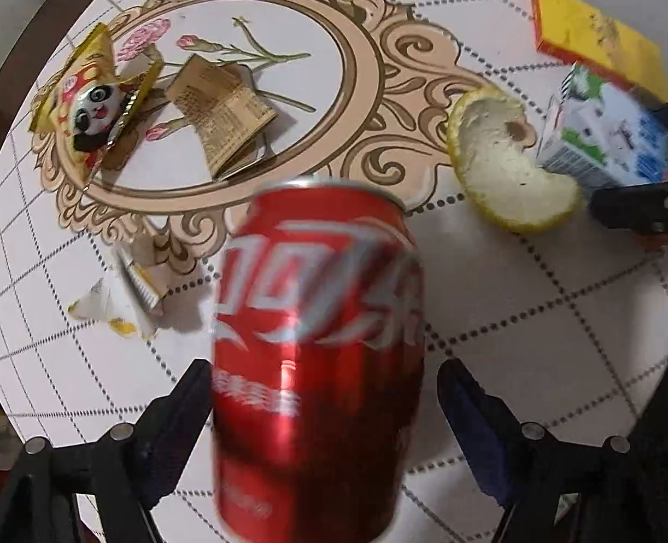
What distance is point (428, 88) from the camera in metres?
0.140

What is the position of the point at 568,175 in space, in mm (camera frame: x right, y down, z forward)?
(100, -40, 113)

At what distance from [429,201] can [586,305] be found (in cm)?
9.1

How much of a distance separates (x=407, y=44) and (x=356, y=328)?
0.151 metres

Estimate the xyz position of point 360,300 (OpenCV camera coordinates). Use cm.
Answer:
(0.6, 0.6, 7.4)

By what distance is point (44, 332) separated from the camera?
0.178m

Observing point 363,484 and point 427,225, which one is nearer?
point 363,484

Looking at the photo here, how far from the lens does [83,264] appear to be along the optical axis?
0.171 meters

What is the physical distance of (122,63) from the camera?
0.176 metres

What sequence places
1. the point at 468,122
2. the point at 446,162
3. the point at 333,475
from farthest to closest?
the point at 446,162, the point at 468,122, the point at 333,475

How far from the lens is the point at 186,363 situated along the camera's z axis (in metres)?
0.155

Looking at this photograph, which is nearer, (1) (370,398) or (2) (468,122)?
(1) (370,398)

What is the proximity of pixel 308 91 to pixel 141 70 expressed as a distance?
13.0 cm

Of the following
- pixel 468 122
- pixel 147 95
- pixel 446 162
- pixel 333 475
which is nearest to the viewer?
pixel 333 475

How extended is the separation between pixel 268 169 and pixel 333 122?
0.038m

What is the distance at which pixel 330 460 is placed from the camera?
0.225 feet

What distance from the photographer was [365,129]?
14.4cm

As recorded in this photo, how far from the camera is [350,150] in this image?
14.5cm

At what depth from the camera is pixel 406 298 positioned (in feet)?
0.269

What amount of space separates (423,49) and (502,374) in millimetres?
162

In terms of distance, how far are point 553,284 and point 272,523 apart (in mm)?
142

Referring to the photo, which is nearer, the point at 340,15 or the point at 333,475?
the point at 333,475

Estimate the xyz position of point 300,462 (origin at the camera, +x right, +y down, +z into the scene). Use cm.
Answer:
(-0.7, 4.4, 6.8)
